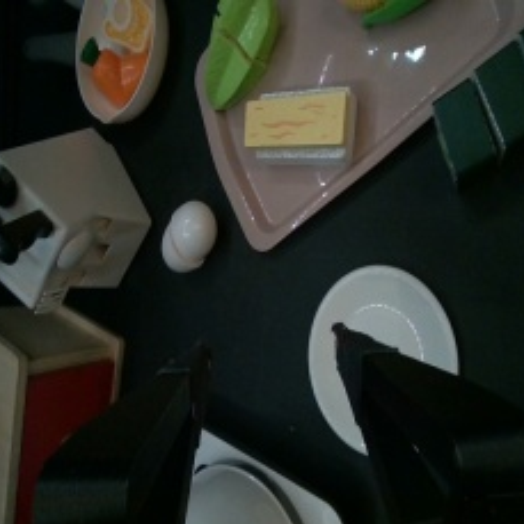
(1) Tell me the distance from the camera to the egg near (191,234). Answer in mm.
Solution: 301
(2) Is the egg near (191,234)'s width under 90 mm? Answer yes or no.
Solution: yes
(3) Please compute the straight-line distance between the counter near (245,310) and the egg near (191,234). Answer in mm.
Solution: 69
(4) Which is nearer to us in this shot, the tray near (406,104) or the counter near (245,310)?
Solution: tray
